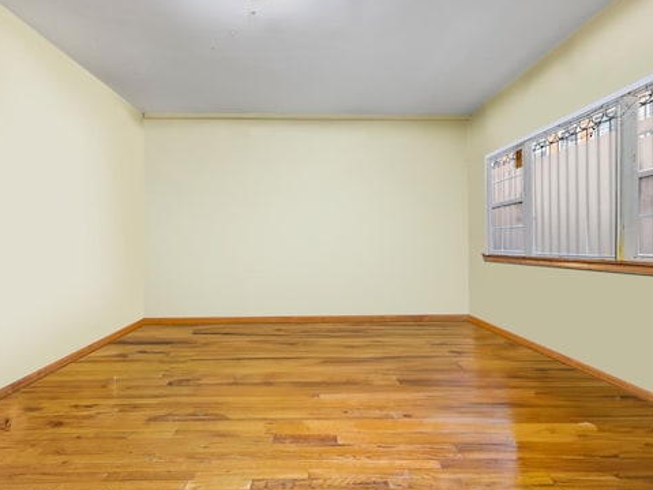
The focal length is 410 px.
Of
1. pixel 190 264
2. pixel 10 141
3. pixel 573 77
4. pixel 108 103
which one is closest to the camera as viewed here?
pixel 10 141

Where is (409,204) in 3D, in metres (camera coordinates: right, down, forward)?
(1.10, -0.55, 5.54)

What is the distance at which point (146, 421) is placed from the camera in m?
2.39

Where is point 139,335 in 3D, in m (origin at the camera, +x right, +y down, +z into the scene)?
(-2.18, 1.05, 4.79)

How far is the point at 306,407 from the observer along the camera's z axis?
8.54 feet

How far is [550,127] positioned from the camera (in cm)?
377

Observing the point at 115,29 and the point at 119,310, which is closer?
the point at 115,29

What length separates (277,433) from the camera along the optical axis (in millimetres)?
2237

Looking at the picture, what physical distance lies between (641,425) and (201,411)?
8.31 ft

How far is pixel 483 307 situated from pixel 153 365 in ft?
12.5

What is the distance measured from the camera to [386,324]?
5363 mm

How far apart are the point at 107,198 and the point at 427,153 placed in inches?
155

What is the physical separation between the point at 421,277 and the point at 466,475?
381 cm

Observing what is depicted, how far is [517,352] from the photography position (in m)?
3.96

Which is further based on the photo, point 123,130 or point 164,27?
point 123,130

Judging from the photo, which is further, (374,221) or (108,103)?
(374,221)

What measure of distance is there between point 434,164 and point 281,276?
2521 millimetres

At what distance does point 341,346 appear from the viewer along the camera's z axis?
423cm

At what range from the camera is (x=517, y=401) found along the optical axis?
2.71 m

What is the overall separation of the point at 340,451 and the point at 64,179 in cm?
325

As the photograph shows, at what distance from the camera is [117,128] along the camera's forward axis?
182 inches

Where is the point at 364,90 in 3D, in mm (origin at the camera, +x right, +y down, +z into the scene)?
(406, -1660, 4455)

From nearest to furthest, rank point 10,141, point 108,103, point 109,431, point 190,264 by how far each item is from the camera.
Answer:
point 109,431, point 10,141, point 108,103, point 190,264
